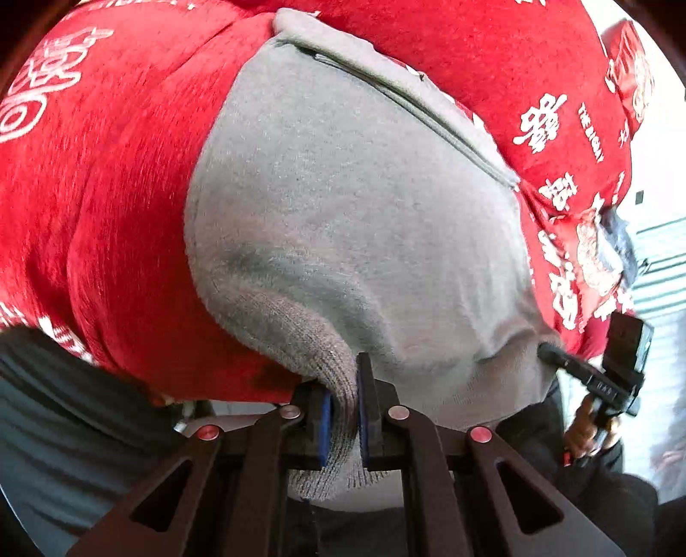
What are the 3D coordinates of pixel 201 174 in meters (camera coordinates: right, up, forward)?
(-0.075, 0.062, 0.114)

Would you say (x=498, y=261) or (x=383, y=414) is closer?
(x=383, y=414)

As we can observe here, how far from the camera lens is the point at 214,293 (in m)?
0.096

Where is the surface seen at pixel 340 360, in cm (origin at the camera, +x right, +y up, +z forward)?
(-0.2, -2.4, 9.0)

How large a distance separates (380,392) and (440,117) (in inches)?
12.43

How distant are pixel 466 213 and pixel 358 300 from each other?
6.96 inches

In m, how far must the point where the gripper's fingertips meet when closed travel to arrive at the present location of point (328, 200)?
0.091

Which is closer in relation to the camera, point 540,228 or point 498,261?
point 498,261

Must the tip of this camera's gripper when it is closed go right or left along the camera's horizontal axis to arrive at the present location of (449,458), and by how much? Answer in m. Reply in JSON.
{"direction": "right", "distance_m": 0.029}

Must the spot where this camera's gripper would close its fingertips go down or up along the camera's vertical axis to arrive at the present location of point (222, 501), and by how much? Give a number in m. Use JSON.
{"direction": "down", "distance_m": 0.018}

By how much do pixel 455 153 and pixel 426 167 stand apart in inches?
3.62

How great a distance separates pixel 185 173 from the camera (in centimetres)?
11.3

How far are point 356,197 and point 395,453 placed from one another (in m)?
0.144

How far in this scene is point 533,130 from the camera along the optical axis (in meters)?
0.447

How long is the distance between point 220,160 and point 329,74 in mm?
147

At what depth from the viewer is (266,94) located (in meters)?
0.139

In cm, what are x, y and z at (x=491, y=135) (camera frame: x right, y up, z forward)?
(36.2, 39.0, 49.8)

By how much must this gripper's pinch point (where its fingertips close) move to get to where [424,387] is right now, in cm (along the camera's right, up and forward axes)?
(5.9, -3.5, 5.0)

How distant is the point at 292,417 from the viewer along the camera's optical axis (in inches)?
2.81

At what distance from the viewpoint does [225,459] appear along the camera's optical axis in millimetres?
57

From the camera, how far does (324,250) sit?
0.139 meters

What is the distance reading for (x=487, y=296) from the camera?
242 mm

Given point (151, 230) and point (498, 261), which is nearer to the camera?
point (151, 230)

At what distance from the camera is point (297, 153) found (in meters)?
0.143

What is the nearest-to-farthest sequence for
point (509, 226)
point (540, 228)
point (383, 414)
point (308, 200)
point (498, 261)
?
1. point (383, 414)
2. point (308, 200)
3. point (498, 261)
4. point (509, 226)
5. point (540, 228)

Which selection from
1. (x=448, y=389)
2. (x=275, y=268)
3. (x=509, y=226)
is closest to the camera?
(x=275, y=268)

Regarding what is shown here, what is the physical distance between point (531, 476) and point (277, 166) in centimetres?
17.2
